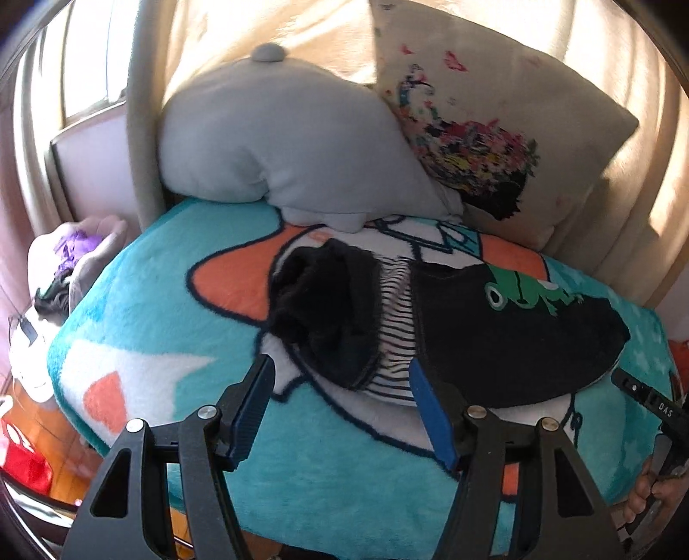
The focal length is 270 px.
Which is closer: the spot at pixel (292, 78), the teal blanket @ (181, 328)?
The teal blanket @ (181, 328).
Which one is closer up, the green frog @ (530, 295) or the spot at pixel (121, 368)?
The spot at pixel (121, 368).
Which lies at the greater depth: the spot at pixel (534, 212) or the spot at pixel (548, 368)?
The spot at pixel (534, 212).
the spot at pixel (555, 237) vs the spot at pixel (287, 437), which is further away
The spot at pixel (555, 237).
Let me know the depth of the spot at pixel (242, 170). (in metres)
~0.284 m.
